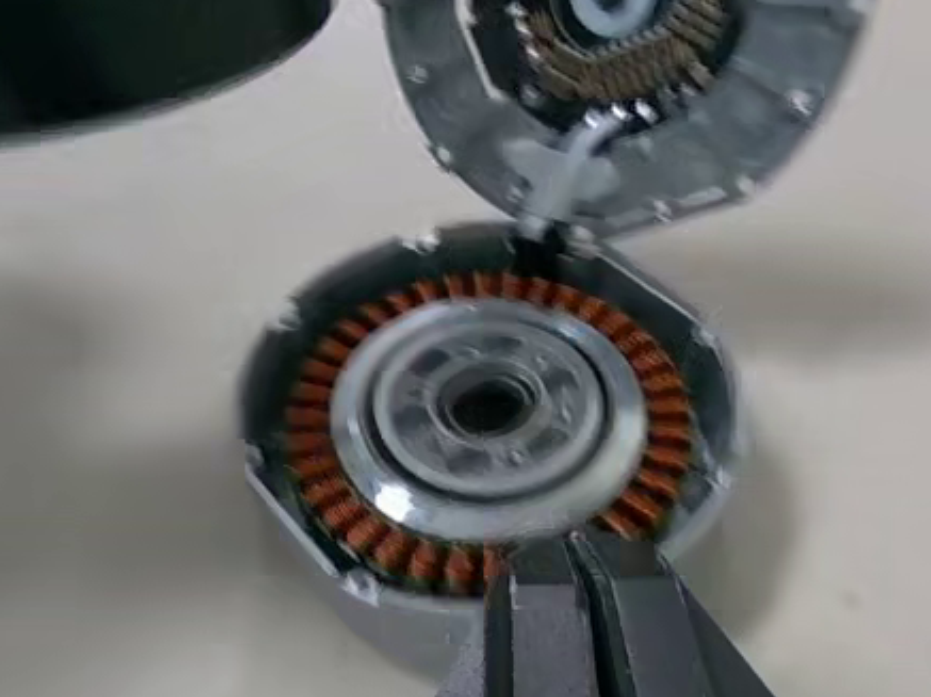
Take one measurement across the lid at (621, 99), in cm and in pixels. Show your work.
Real size ≈ 8.0 cm
Opposite edges: (407, 99), (827, 99)
Apparent size = 827 − 407 = 420 px
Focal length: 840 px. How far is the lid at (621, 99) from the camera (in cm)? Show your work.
Distance = focal length × real size / apparent size = 840 × 8.0 / 420 = 16.0 cm
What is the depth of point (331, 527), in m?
0.147
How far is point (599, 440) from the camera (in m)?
0.153
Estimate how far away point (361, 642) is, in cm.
15.8
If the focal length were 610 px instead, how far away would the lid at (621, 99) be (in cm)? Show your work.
Distance = focal length × real size / apparent size = 610 × 8.0 / 420 = 11.6 cm
